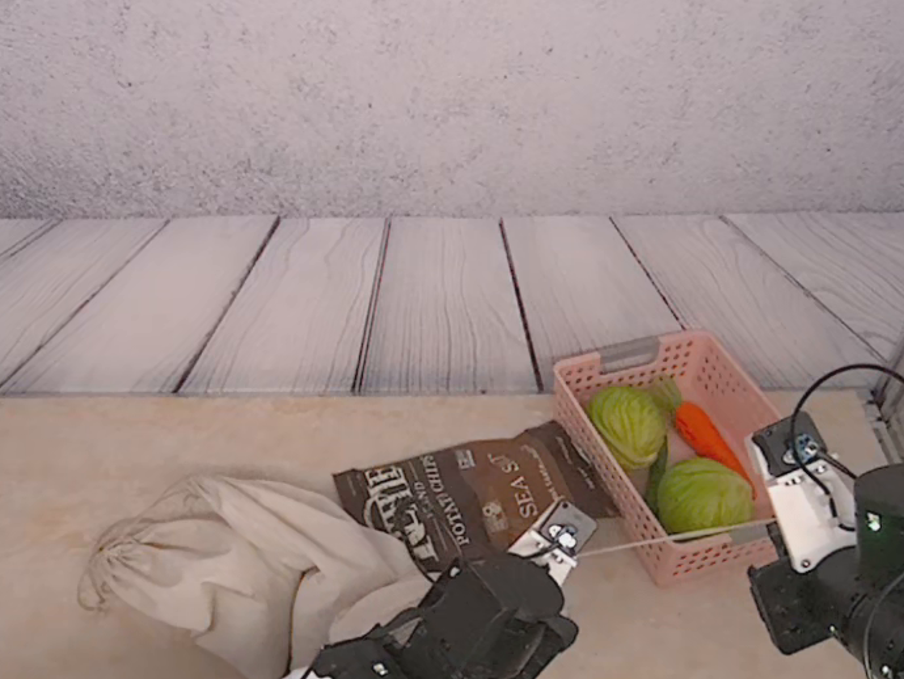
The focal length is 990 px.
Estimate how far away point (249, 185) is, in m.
1.055
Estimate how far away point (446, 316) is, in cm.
117.9
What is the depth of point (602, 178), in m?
1.042
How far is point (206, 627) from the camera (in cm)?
94.7
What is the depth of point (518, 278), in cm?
114.4
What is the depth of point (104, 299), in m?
1.167
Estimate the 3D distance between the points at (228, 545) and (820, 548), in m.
0.548
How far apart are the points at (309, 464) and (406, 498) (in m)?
0.146
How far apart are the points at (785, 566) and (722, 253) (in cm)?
61.0
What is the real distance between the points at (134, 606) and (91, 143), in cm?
47.6
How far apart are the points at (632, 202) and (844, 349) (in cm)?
36.6
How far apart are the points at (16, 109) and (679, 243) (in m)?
0.713
